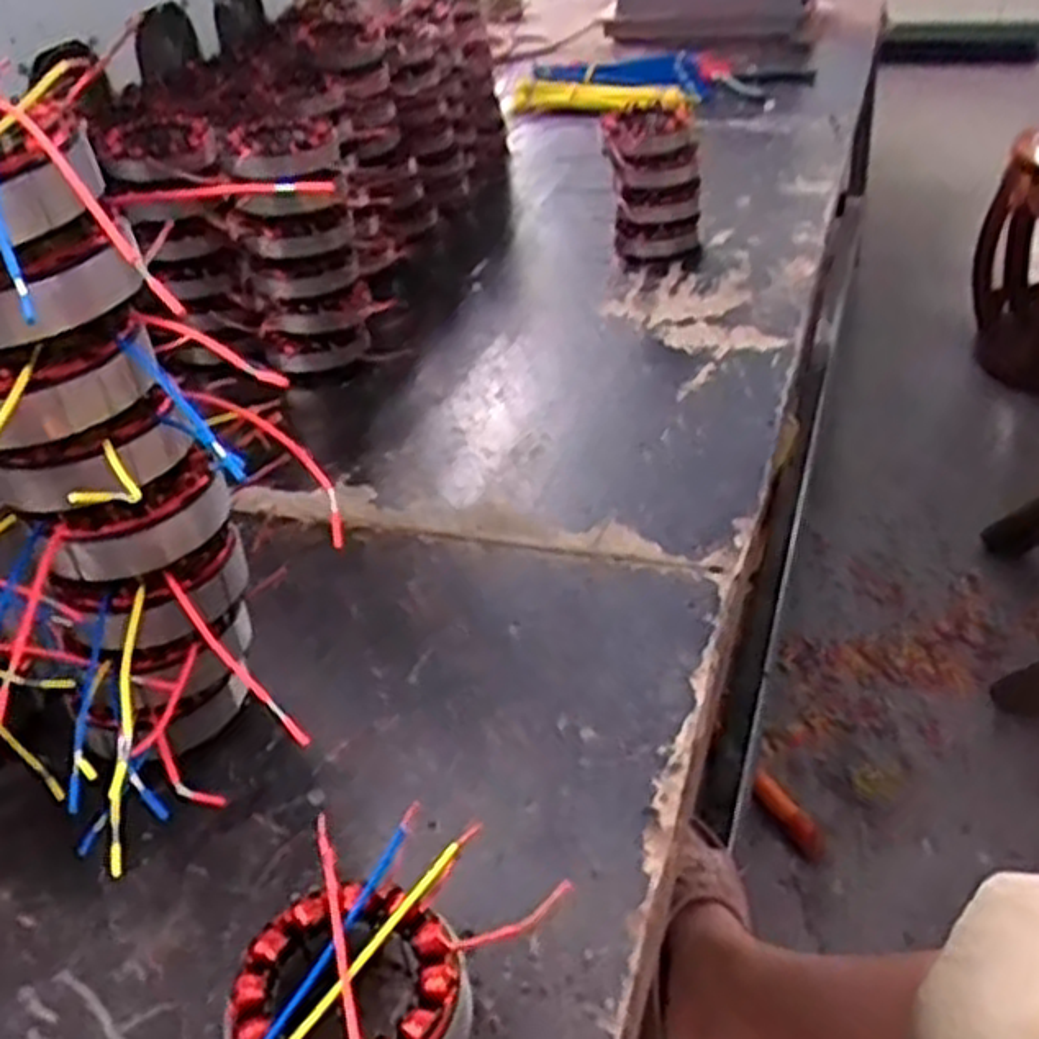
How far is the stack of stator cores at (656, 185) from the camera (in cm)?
102.7
